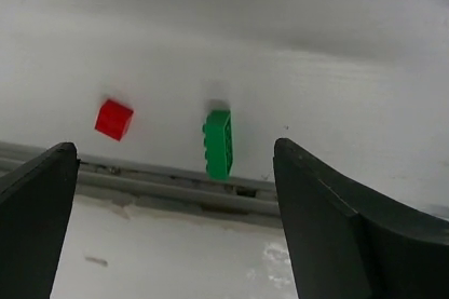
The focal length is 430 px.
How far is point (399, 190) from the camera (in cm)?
20.7
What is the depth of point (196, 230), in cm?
25.5
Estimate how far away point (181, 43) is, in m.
0.203
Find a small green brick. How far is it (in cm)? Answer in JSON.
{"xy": [217, 123], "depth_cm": 20.6}
